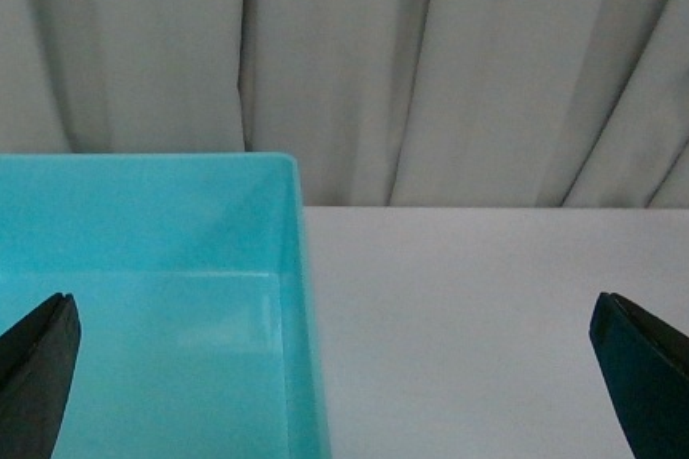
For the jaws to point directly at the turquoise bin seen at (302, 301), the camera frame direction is down.
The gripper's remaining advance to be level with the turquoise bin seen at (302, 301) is 172 mm.
